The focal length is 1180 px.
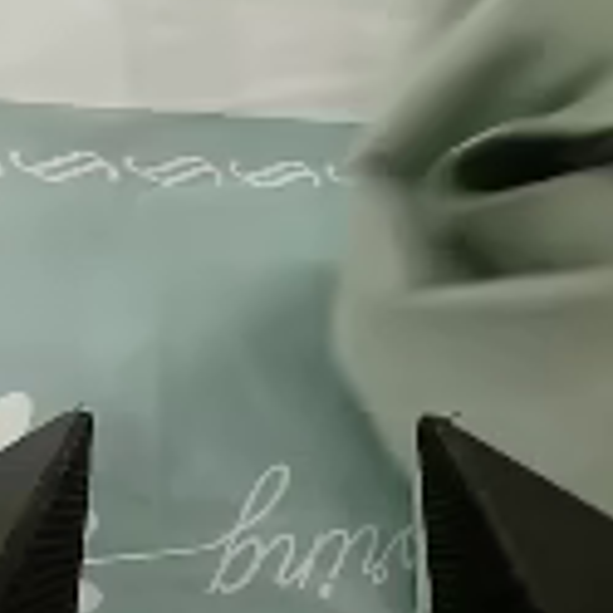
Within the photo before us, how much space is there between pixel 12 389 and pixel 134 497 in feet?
0.157

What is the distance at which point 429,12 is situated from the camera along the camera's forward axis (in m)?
0.414

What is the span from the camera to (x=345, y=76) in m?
0.395

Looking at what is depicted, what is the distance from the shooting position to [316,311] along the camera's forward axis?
14.93 inches

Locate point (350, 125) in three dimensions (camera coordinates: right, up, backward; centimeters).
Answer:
(1.5, 6.1, -39.3)

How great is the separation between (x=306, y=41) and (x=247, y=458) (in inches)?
5.46

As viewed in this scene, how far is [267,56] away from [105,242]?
8.5 cm

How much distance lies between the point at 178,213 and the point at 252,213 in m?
0.025

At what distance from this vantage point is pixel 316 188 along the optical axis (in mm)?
384

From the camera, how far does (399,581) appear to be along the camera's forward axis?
0.379 metres

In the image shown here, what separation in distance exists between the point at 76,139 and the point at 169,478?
0.343ft

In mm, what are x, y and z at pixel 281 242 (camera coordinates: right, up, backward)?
(-8, 20, -376)

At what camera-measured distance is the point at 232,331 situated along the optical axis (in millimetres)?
365

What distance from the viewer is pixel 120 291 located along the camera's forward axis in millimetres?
349

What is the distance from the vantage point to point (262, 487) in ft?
1.189

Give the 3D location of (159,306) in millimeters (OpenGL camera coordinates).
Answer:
(-44, 0, -355)

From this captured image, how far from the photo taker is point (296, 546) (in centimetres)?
36.5

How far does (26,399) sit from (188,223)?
0.074 meters
